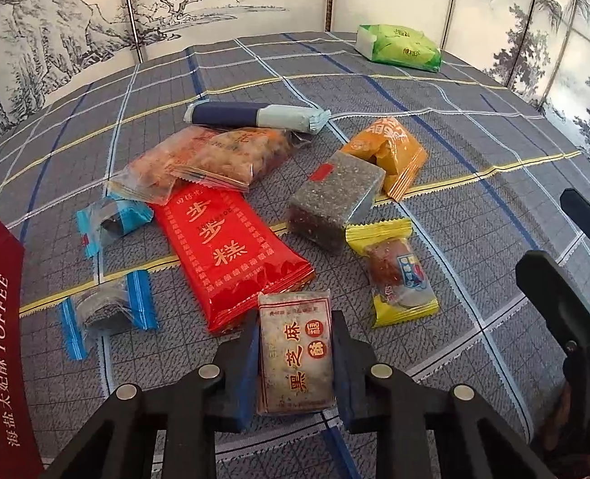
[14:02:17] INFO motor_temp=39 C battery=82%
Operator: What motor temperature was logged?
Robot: 39 C
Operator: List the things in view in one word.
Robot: Snacks
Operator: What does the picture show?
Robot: A black gripper is at a small white packet with Chinese writing, with assorted wrapped snacks spread on a grey plaid cloth behind it.
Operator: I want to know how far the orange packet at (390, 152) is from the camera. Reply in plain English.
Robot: The camera is 0.176 m from the orange packet at (390, 152).
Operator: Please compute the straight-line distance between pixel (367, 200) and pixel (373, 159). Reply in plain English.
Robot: Approximately 0.040 m.
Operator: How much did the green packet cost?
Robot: I can't tell its price from the photo.
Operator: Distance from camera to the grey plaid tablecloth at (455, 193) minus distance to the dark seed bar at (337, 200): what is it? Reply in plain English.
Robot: Approximately 0.046 m.
